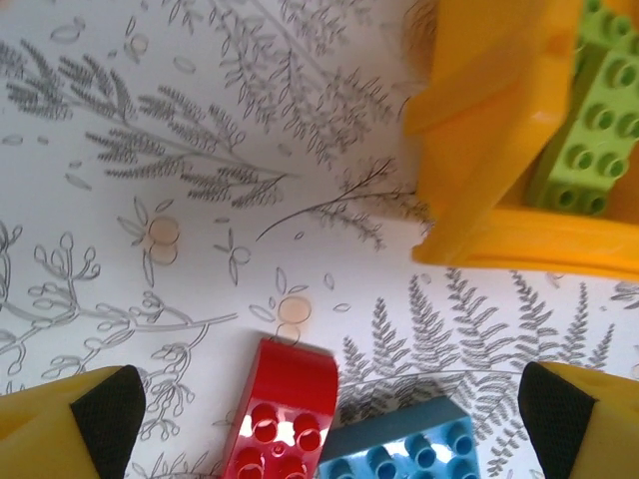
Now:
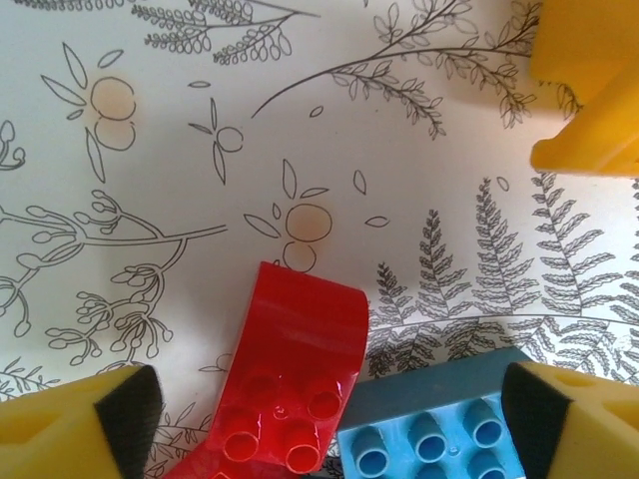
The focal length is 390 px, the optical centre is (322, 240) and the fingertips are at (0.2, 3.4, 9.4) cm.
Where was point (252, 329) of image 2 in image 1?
[258, 387]
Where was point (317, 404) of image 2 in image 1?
[304, 441]
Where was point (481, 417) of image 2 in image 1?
[421, 447]
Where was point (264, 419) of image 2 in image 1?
[266, 456]
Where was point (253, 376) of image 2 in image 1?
[258, 422]
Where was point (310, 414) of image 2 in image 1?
[299, 449]
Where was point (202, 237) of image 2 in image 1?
[219, 322]
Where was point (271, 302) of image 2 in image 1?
[269, 368]
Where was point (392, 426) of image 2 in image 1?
[358, 458]
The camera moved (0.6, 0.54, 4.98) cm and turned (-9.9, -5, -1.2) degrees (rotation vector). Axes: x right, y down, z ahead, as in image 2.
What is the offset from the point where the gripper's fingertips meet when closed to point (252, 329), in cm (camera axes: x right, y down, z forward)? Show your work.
Same point in image 1: (258, 387)
Lens distortion: small
Corrected for the turn = (258, 387) rotated by (9.9, 5, 1.2) degrees = (293, 312)
Parallax in x = 293 - 252 = 41 px
Pixels from centre = 293 - 322 = -29 px
Depth = (focal length · move right - pixels from centre · move ahead) / parallax = (390 · 0.6 - (-29) · 4.98) / 41 = (234 - (-144.42)) / 41 = 378.42 / 41 = 9.2 cm
Right of the camera = (x - centre x) · depth / focal length = (252 - 322) · 9.2 / 390 = -1.7 cm
Down from the camera = (y - centre y) · depth / focal length = (329 - 240) · 9.2 / 390 = 2.1 cm
From the fingertips = (right, down, depth) - fingertips = (-1.7, 2.1, 9.2) - (0.2, 3.4, 9.4) = (-1.9, -1.3, -0.2) cm
Would closing now pinch that exact spot? maybe
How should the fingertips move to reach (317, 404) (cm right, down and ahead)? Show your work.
Same point in image 1: (304, 441)
Lens distortion: small
Corrected for the turn = (304, 441) rotated by (9.9, 5, 1.2) degrees = (335, 362)
Parallax in y = 362 - 404 = -42 px
Pixels from centre = 362 - 240 = 122 px
Depth = (focal length · move down - pixels from centre · move ahead) / parallax = (390 · 0.54 - 122 · 4.98) / (-42) = (210.6 - 607.56) / (-42) = -396.96 / (-42) = 9.5 cm
Right of the camera = (x - centre x) · depth / focal length = (317 - 322) · 9.5 / 390 = -0.1 cm
Down from the camera = (y - centre y) · depth / focal length = (404 - 240) · 9.5 / 390 = 4.0 cm
From the fingertips = (right, down, depth) - fingertips = (-0.1, 4.0, 9.5) - (0.2, 3.4, 9.4) = (-0.3, 0.6, 0.1) cm
Would closing now pinch that exact spot? yes
